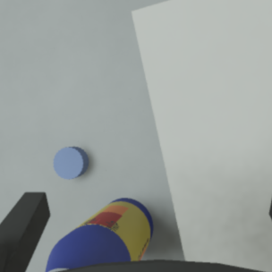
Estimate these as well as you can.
Q: Along the approach direction, how far must the gripper still advance to reach the cap?
[1] 5 inches
[2] 8 inches
A: 1
Q: Give the along-axis distance from the fingertip plane to the bottle.
[1] 1 inch
[2] 2 inches
A: 2
Q: Is the gripper's aim off the bottle by no more than 2 inches?
[1] Yes
[2] No
A: 2
